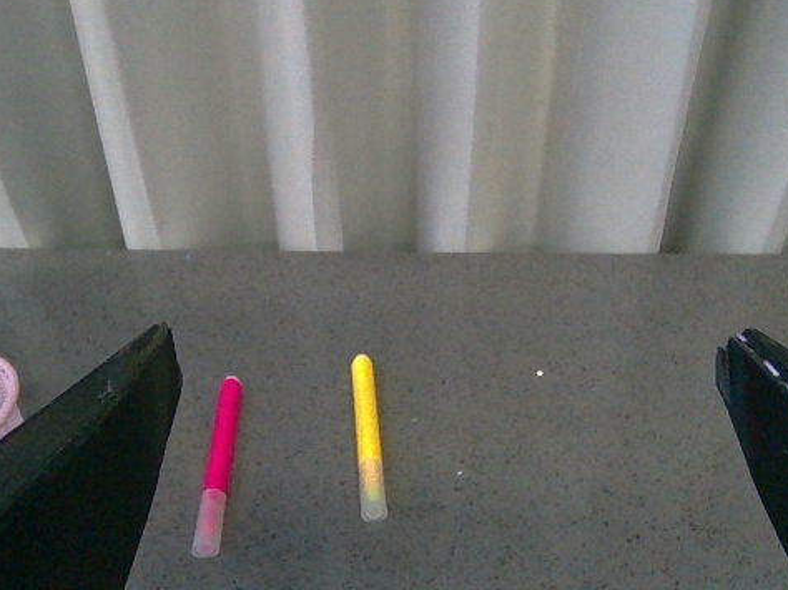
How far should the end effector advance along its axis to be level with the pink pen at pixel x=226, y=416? Approx. 23.9 centimeters.
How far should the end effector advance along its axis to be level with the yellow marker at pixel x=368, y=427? Approx. 22.9 centimeters.
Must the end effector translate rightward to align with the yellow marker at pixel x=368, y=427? No.
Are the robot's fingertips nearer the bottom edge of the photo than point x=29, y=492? No.
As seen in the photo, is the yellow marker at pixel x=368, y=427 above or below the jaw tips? Below.
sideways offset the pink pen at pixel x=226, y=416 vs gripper 11.6 centimeters to the left.
